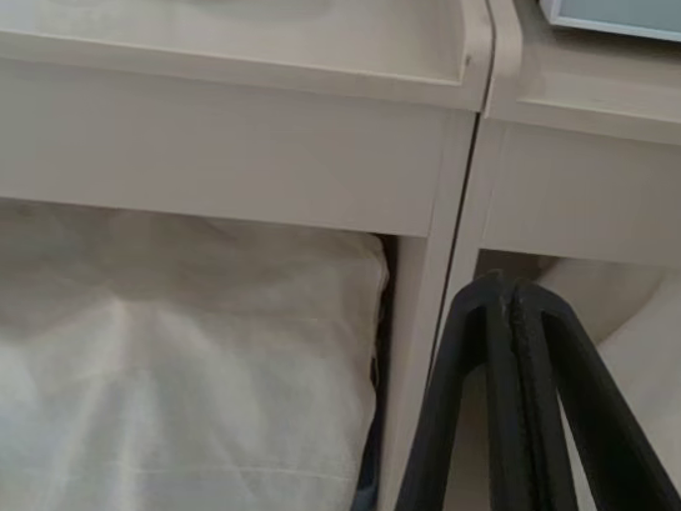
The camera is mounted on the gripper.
Q: Distance from camera to pixel (x=169, y=231): does it exceed 50 cm? (Y/N)
A: Y
Q: Give me the depth of pixel (x=196, y=459).
A: 73.1 cm
Q: distance from camera to pixel (x=525, y=176)?
A: 48.1 cm
Q: In the actual world, pixel (x=435, y=130) is how far from pixel (x=213, y=204)?
A: 14.1 cm
Q: Estimate the camera's range to pixel (x=627, y=163).
A: 46.7 cm
Q: From where this photo was taken, how far away is pixel (x=534, y=28)?
A: 53.2 cm
Q: how far away is pixel (x=169, y=231) from pixel (x=525, y=176)
A: 41.1 cm
